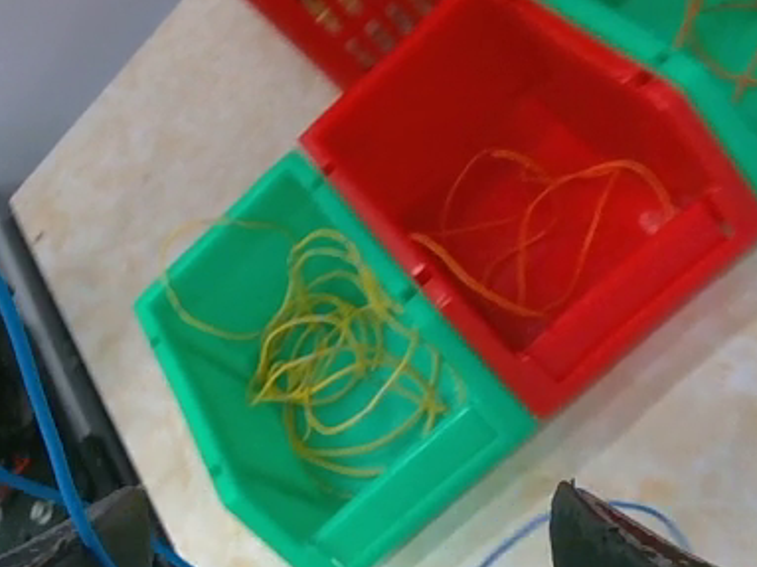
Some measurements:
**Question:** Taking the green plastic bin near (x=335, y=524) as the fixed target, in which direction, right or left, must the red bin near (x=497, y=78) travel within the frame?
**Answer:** left

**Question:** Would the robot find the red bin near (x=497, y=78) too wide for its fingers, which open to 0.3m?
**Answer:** no

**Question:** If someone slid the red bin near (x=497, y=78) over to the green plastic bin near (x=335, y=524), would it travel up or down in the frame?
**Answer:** down

